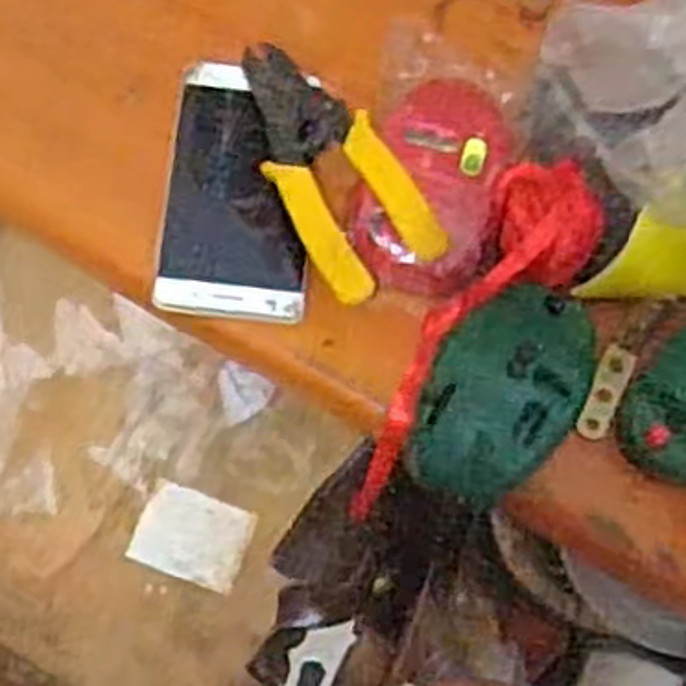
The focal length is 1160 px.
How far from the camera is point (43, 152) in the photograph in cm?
58.1

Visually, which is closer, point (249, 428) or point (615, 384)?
point (615, 384)

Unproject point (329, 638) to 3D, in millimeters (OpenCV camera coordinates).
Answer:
(-9, 166, 653)

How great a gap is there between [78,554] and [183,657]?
0.087m

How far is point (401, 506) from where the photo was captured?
66.1 cm

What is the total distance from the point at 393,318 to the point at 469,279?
38mm

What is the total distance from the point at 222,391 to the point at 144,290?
6.51 inches

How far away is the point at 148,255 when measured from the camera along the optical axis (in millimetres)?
552

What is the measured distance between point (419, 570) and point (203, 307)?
0.696 ft

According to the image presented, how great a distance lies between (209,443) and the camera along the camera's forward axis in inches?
27.28

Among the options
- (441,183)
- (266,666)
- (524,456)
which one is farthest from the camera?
(266,666)

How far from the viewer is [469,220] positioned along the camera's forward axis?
54.5 cm

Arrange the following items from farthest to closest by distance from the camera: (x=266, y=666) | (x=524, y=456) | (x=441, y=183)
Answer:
(x=266, y=666) > (x=441, y=183) > (x=524, y=456)

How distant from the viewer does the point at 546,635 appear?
2.104ft

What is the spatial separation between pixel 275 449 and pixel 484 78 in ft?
0.792

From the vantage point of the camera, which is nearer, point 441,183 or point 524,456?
point 524,456

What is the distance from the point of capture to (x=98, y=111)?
600mm

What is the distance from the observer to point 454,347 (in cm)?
51.4

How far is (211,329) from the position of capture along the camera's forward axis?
53.9 cm

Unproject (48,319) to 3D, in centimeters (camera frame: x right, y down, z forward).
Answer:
(-18.0, -1.4, 69.6)

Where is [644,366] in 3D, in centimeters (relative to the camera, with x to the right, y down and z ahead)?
(13.6, 1.1, 54.6)

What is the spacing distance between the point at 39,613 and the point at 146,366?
16.0 centimetres

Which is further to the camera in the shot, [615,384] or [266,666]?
[266,666]
